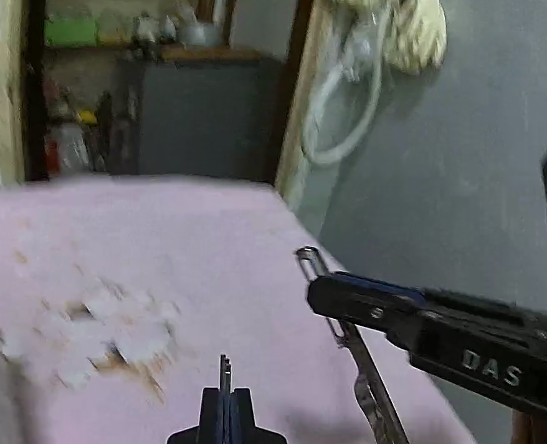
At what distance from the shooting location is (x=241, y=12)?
5.279 ft

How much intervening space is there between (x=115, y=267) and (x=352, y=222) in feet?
2.382

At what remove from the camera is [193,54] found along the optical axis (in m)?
1.130

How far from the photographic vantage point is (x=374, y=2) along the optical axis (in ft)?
2.306

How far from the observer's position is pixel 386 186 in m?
0.889

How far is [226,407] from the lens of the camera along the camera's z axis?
0.098 metres

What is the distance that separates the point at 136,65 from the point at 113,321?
1.034 metres

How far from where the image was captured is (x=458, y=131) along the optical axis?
693mm

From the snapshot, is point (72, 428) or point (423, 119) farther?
point (423, 119)

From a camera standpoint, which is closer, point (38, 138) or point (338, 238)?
point (338, 238)

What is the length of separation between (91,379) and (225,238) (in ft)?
0.870

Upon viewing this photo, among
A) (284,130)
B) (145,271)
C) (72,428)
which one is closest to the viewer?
(72,428)

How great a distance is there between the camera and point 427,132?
76.8 cm

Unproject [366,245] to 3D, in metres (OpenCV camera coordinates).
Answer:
(0.236, 0.054, 0.962)

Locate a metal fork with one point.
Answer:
[225, 373]

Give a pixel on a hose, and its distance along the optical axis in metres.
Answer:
[386, 17], 0.701 metres

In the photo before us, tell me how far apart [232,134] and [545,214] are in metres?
0.999

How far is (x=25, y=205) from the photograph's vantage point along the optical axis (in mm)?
442

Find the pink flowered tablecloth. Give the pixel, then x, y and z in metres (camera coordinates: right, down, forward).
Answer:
[131,254], at (-0.162, 0.034, 0.418)

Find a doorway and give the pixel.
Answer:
[137,55]

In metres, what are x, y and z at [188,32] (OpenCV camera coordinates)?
(-0.291, -0.735, 1.312)
